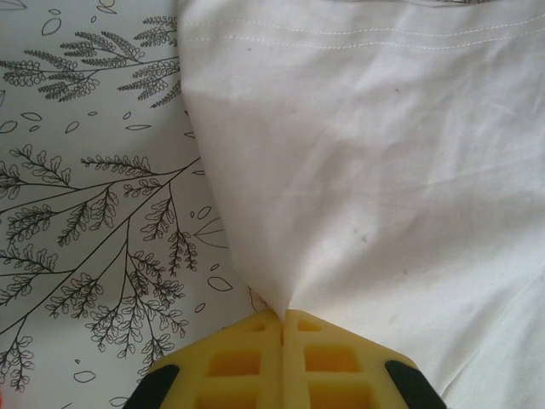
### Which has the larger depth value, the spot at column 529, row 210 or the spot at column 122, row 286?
The spot at column 529, row 210.

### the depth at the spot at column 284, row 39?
~14.5 centimetres.

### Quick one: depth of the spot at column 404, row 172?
~15.1 centimetres.

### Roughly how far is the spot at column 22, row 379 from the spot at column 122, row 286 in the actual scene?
~4.4 centimetres.

